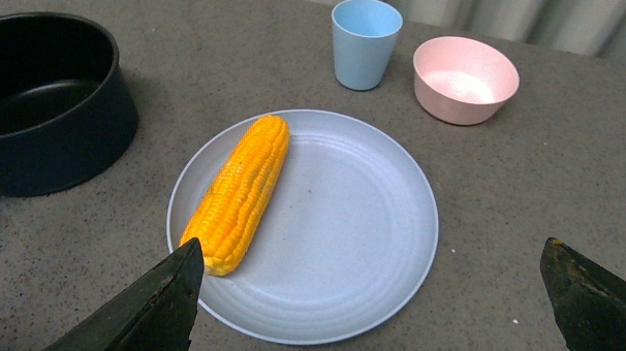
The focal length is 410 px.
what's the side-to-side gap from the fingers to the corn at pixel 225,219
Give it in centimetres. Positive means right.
-8.6

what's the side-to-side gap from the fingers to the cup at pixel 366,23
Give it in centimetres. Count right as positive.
3.2

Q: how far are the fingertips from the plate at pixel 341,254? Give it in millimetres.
249

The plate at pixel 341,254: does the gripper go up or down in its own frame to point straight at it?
down

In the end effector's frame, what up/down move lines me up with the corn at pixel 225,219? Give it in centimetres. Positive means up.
-12.2

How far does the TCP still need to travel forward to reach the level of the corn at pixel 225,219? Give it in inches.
6.4

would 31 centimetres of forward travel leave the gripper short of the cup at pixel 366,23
Yes.

